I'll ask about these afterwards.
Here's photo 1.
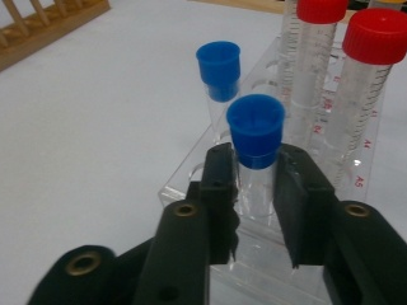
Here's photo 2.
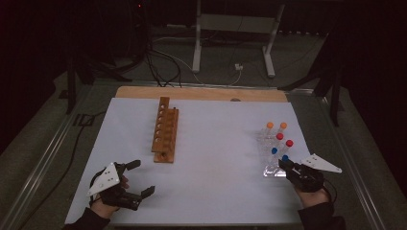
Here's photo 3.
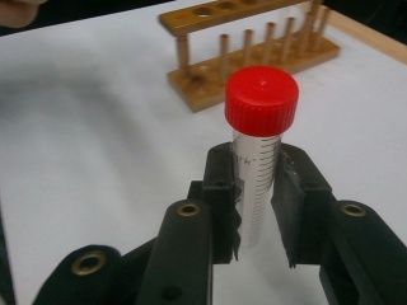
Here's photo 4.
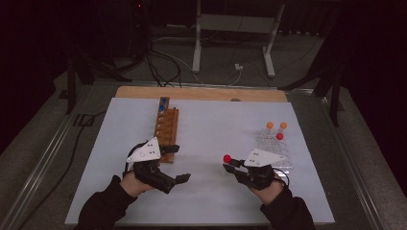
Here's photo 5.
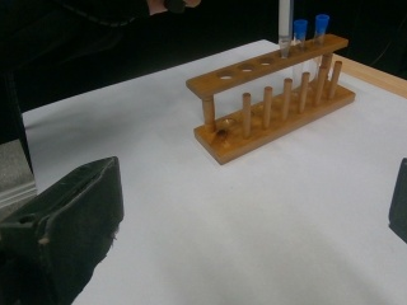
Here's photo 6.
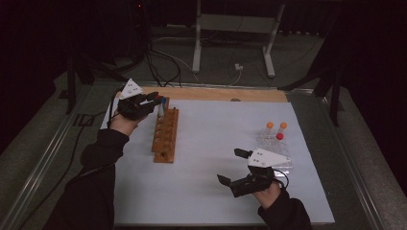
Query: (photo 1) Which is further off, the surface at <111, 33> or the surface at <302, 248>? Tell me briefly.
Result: The surface at <111, 33> is further.
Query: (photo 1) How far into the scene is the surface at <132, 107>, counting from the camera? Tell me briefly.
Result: The surface at <132, 107> sits about 27.5 cm away.
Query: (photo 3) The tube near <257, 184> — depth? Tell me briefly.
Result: Looks like 9.0 cm.
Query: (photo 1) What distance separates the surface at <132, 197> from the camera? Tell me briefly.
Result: I'd say 20.6 cm.
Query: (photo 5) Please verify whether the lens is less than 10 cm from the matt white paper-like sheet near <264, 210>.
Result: No
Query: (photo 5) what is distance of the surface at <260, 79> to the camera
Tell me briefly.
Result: About 48.2 cm from the camera.
